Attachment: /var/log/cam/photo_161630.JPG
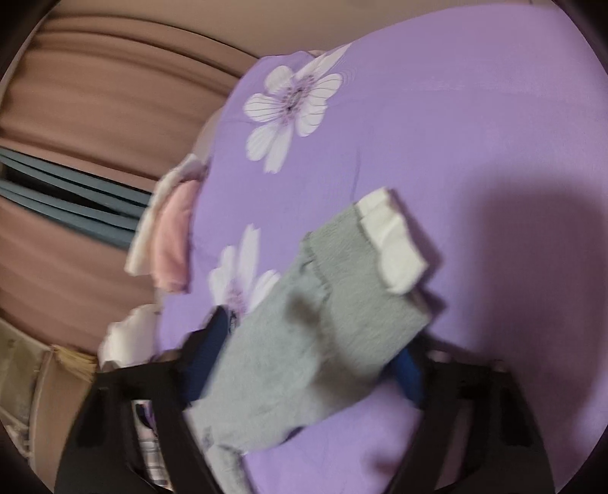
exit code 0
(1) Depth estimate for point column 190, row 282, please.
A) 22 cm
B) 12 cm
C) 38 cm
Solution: C
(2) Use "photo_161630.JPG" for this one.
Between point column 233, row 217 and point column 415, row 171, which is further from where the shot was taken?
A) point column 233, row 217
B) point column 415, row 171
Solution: A
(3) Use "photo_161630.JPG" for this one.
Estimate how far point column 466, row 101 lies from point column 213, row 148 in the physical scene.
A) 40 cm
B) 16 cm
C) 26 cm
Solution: A
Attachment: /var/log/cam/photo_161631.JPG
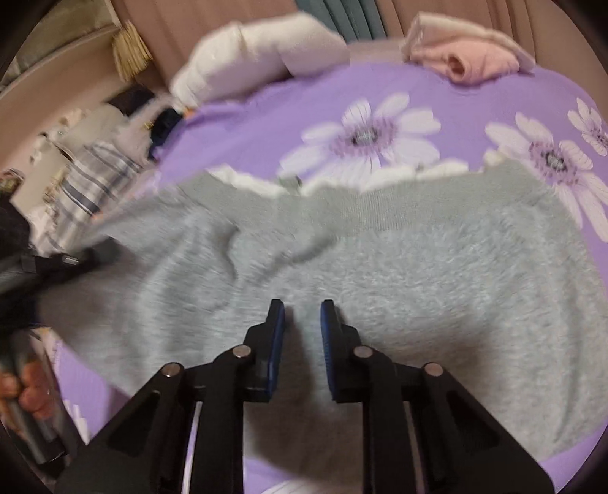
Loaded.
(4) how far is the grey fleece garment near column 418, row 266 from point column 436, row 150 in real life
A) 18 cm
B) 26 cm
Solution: A
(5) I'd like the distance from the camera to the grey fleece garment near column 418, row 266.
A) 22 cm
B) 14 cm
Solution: B
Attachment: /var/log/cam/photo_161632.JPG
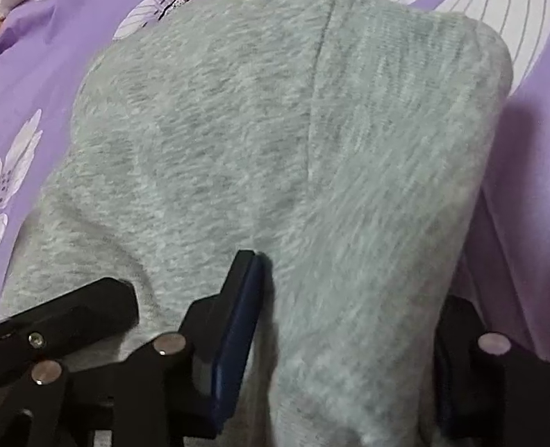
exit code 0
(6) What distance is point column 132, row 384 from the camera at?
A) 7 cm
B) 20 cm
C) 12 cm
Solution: A
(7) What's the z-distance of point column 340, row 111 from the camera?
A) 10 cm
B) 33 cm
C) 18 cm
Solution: A
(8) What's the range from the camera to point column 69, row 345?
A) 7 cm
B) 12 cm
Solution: B
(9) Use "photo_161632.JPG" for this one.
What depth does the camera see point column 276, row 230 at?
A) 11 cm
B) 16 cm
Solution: A
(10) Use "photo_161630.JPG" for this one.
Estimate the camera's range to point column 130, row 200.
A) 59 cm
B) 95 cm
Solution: B
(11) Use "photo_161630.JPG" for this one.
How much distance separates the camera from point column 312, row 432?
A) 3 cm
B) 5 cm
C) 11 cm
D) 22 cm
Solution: C
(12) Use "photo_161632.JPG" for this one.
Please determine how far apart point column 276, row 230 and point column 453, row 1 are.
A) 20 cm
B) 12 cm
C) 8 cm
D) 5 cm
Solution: B
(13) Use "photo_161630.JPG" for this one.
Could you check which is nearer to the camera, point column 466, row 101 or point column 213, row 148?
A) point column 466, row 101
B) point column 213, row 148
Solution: A
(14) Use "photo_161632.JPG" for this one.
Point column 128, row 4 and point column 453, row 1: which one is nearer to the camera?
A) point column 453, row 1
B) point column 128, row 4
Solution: A
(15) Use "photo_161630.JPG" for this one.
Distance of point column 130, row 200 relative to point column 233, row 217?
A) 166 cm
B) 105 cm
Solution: B
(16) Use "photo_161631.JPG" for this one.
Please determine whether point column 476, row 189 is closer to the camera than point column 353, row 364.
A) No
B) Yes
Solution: A
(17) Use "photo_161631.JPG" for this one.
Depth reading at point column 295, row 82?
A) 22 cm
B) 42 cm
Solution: B
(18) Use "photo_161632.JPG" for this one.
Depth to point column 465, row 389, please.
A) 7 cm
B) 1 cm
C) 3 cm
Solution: A
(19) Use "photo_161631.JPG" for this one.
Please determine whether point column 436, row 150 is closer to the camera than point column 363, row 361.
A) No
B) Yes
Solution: A
